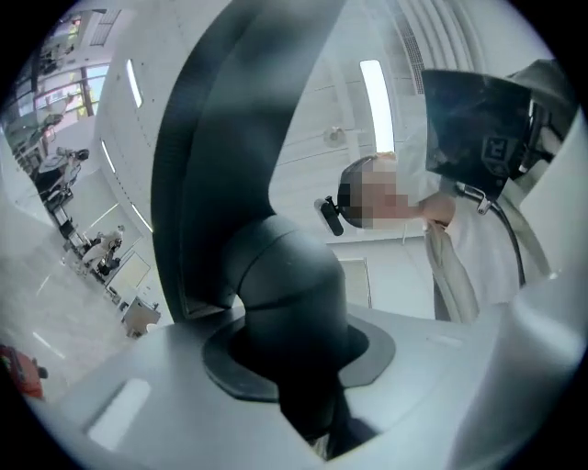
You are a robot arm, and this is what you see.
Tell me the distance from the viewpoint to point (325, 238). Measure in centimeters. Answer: Its depth is about 247 cm.
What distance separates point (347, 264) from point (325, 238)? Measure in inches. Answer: Straight line: 25 in.
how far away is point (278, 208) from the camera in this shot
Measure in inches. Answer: Around 93 in.
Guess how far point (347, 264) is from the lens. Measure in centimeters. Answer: Roughly 208 cm.
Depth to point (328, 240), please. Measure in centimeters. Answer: I'd estimate 248 cm.
